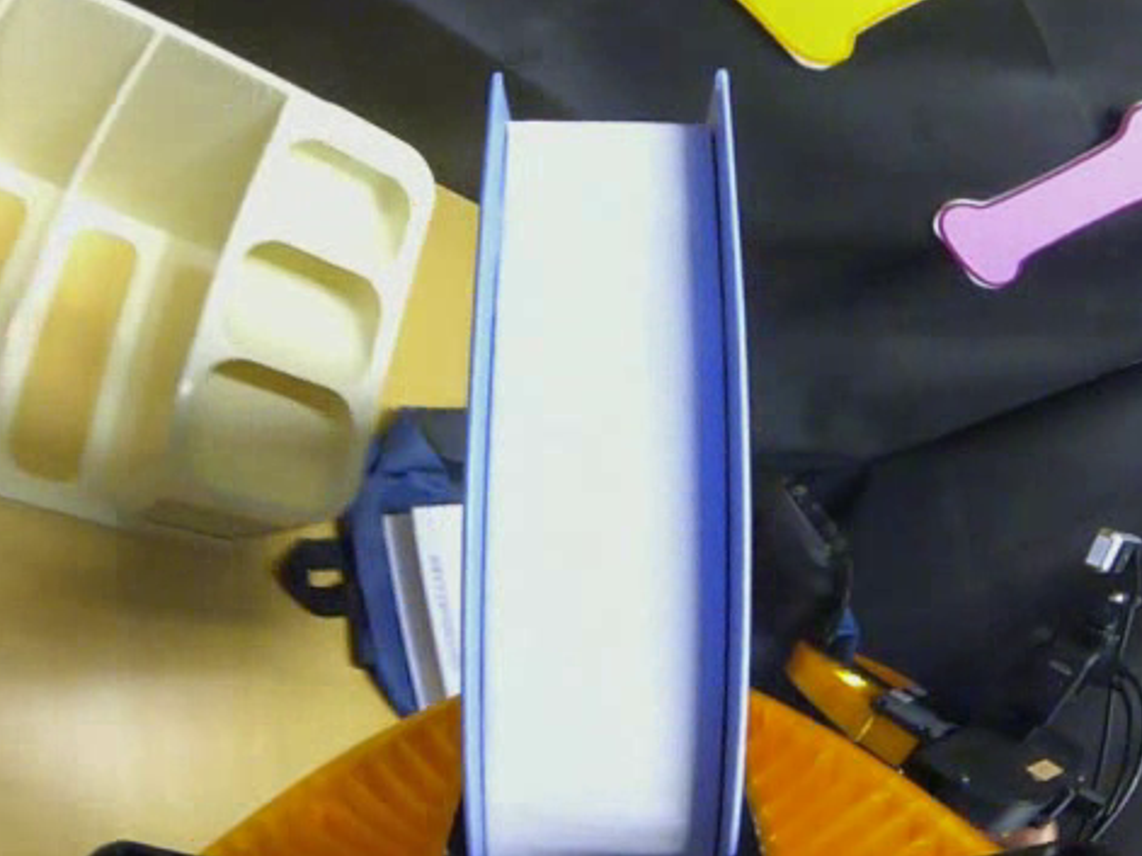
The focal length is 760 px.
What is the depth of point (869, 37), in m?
0.512
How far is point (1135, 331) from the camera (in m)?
0.875
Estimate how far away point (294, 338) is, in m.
0.352
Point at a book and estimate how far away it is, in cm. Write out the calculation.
Pixel: (604, 517)
Endpoints: (461, 568), (745, 568)
Span in the image = 745 - 461 = 284 px
Real span ≈ 4.3 cm
Distance = focal length · real span / span in the image = 760 · 4.3 / 284 = 11.5 cm
